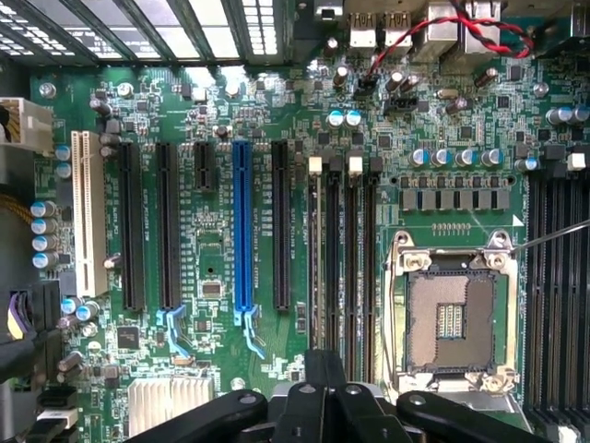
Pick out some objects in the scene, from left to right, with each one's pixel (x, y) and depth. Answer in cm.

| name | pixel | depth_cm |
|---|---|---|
| silver heat sink | [152, 402] | 19.9 |
| green computer motherboard | [278, 214] | 19.9 |

